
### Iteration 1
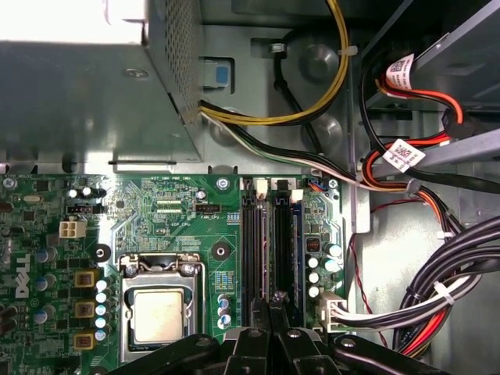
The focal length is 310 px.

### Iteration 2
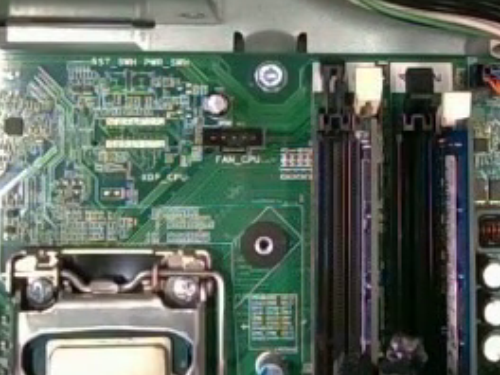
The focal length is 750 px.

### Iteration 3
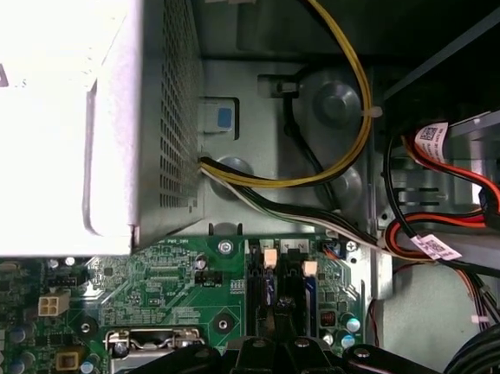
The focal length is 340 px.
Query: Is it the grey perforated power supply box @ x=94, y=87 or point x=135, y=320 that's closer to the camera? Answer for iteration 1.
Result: The grey perforated power supply box @ x=94, y=87
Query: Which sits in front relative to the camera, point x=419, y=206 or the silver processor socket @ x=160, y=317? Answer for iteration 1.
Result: The silver processor socket @ x=160, y=317
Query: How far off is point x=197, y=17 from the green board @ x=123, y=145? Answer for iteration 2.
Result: 0.038 metres
